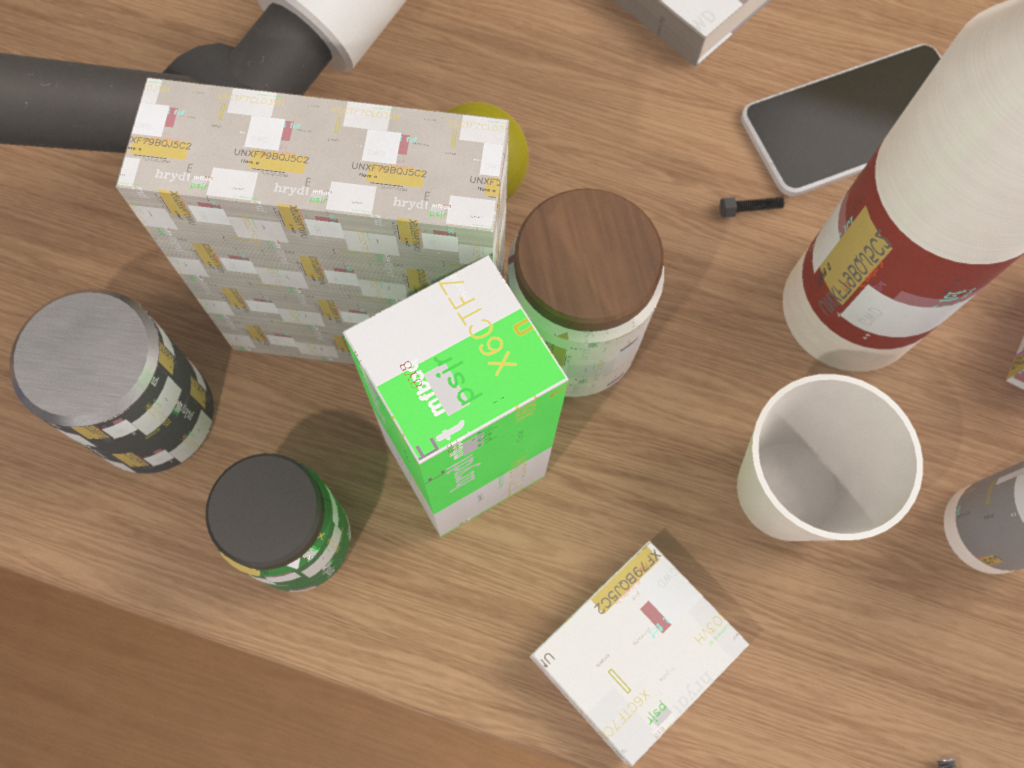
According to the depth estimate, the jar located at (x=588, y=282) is 48.4 cm from the camera.
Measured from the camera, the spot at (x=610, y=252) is 49.0 cm away.
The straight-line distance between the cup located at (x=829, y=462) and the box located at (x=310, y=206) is 34.6 cm.
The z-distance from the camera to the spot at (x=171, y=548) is 55.4 cm.
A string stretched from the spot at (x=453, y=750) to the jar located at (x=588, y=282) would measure 99.1 cm.
